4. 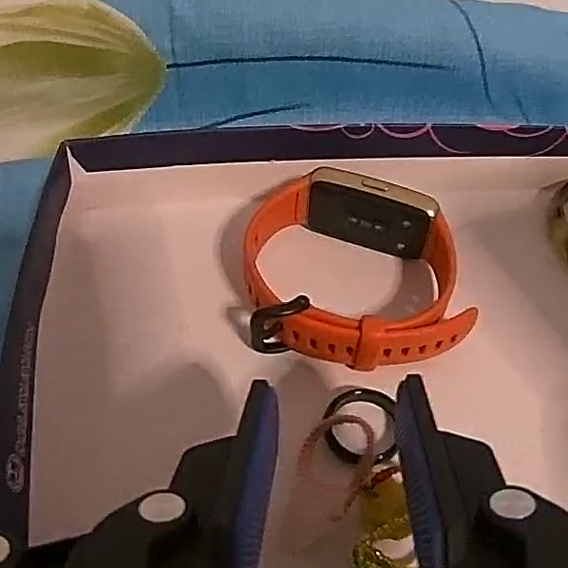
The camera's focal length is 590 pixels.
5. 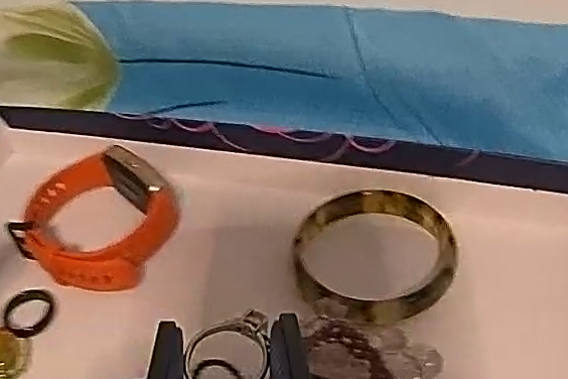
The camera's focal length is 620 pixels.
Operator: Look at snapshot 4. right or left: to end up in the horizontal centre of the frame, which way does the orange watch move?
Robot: left
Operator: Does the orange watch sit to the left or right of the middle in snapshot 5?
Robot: left
